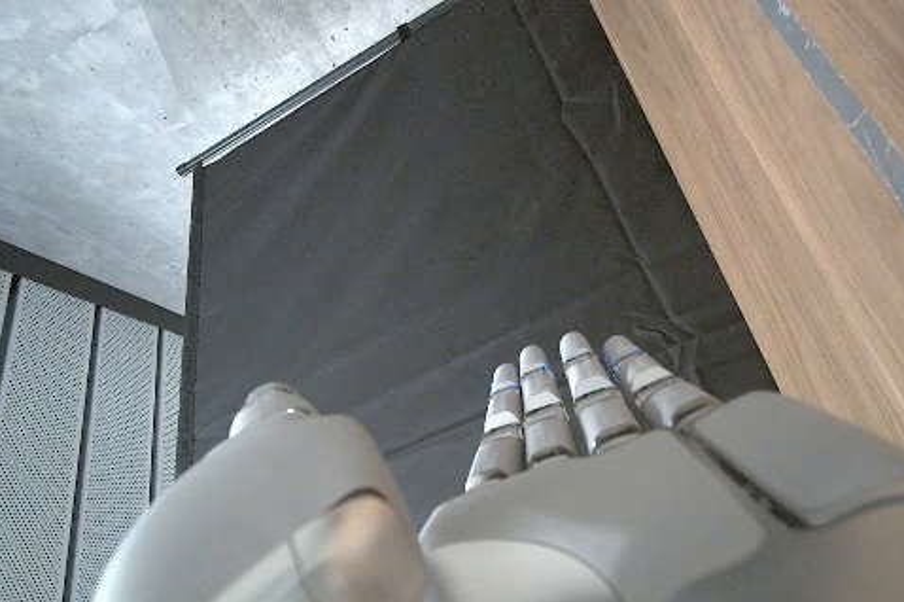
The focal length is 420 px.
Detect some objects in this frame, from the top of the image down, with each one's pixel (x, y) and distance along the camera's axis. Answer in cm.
black fabric screen: [496, 182], 67.3 cm
white perforated panel: [173, 345], 153.6 cm

